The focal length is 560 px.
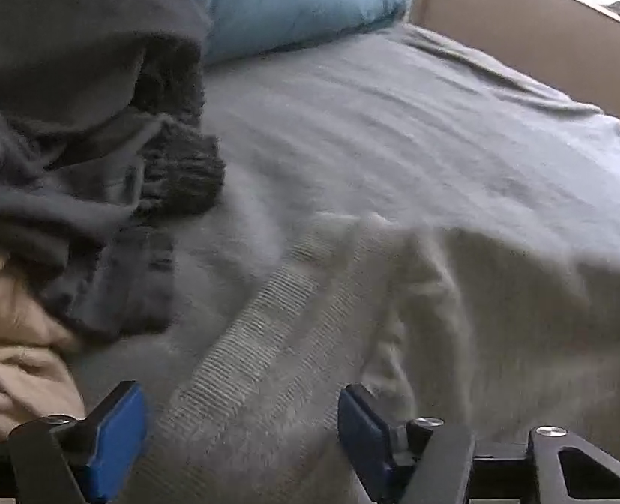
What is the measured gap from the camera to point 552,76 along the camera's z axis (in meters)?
1.346

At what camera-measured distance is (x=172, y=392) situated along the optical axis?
0.206 meters

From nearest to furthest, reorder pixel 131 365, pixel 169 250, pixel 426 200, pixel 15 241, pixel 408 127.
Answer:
1. pixel 15 241
2. pixel 131 365
3. pixel 169 250
4. pixel 426 200
5. pixel 408 127

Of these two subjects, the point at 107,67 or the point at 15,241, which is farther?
the point at 107,67

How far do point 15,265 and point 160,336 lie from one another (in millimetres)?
68

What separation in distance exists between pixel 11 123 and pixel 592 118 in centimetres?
73.6

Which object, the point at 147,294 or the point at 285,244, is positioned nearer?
the point at 147,294

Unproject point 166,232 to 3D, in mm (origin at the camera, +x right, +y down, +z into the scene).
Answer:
(-70, -10, 271)

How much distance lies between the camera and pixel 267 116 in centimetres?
41.4

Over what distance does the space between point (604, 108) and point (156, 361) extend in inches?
56.30

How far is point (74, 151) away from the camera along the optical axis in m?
0.258

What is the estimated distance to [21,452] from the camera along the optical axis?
8.1cm

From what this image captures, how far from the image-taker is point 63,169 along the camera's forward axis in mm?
232

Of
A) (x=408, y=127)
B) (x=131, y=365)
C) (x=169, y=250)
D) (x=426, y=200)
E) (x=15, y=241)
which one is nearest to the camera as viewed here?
(x=15, y=241)

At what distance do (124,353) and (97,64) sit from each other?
5.95 inches

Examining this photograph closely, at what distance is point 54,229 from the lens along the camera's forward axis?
191mm

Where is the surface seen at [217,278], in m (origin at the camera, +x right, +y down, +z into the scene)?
(-0.043, 0.012, 0.261)

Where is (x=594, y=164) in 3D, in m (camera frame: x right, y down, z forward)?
(0.314, -0.095, 0.556)

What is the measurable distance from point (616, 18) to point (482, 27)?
378 mm

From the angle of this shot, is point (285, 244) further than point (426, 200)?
No

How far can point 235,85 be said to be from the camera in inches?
17.62

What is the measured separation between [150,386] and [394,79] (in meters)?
0.462

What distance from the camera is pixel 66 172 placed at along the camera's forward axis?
22.9cm
